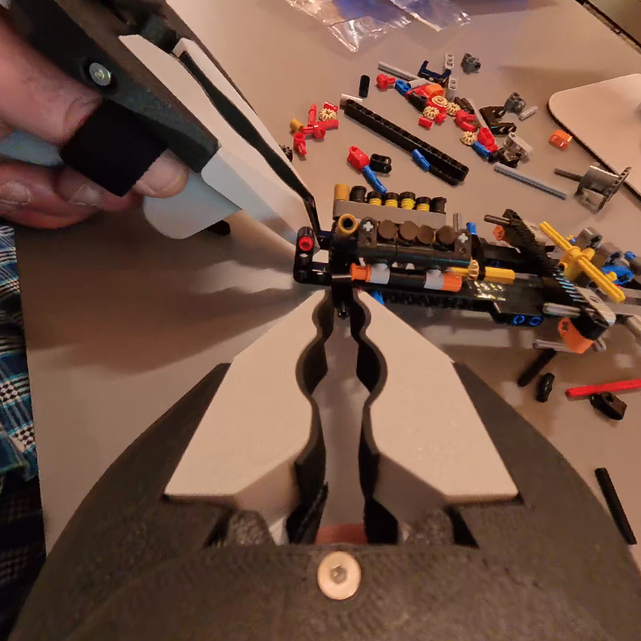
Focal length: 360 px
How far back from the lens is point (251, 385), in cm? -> 8.8 cm
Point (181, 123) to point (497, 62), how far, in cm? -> 34.5 cm
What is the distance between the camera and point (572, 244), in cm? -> 18.2 cm
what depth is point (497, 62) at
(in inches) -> 13.0 in
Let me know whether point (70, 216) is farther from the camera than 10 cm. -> yes
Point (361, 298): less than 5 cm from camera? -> no
